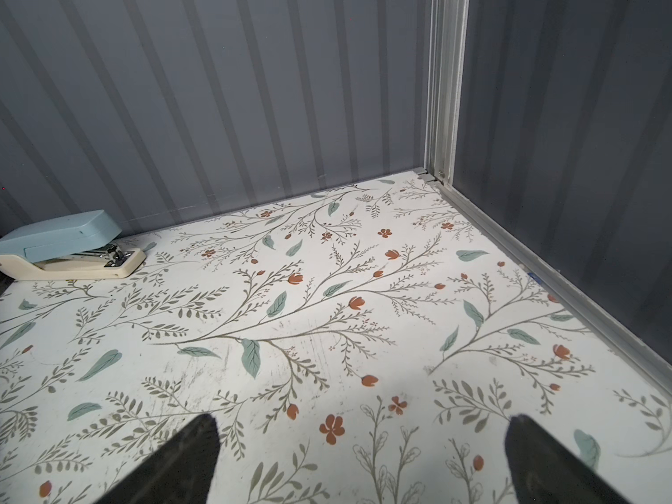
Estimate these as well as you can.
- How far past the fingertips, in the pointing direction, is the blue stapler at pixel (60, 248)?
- roughly 22.7cm
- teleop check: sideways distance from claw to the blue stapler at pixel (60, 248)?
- 33.0cm left
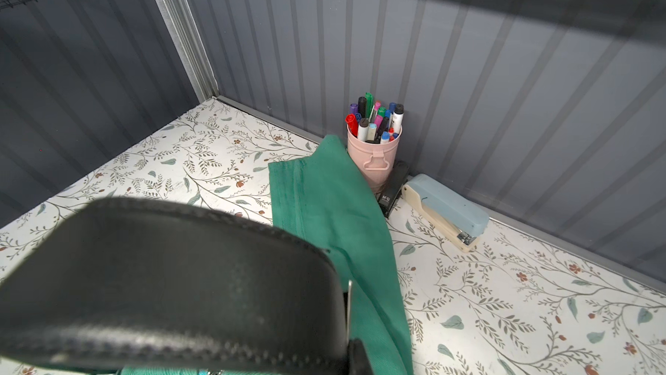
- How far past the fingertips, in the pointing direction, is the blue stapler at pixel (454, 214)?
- roughly 29.5cm
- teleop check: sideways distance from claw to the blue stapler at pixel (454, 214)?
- 17.5cm right
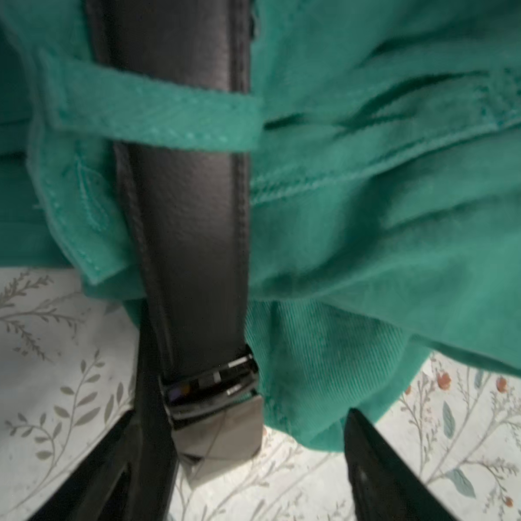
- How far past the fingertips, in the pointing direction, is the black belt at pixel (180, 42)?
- roughly 0.8cm
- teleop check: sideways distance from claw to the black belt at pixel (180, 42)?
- 1.2cm left
